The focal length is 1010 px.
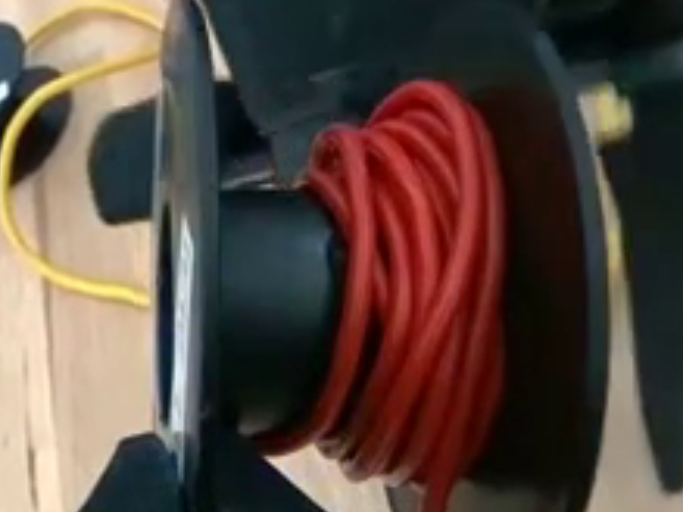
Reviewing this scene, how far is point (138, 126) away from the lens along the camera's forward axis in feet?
0.773

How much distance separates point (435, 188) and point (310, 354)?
2.2cm

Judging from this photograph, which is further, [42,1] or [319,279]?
[42,1]

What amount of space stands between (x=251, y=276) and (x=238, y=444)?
0.018 metres

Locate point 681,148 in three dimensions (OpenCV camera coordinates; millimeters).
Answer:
(56, -18, 194)

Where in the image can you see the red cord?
(413, 266)

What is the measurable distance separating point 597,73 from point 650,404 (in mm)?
64

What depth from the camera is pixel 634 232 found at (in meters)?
0.205

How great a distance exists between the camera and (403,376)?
0.105 metres

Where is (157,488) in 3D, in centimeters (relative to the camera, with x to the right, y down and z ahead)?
(-1.6, 2.0, 8.5)

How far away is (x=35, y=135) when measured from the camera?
429 millimetres

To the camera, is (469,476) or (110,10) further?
(110,10)

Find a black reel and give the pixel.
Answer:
[322, 310]

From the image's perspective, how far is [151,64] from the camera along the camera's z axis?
419 mm

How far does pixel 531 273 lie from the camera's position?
0.104 metres

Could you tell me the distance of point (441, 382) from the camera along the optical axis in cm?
10.5

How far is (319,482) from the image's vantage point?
0.300 meters

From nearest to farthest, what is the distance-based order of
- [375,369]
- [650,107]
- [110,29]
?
1. [375,369]
2. [650,107]
3. [110,29]
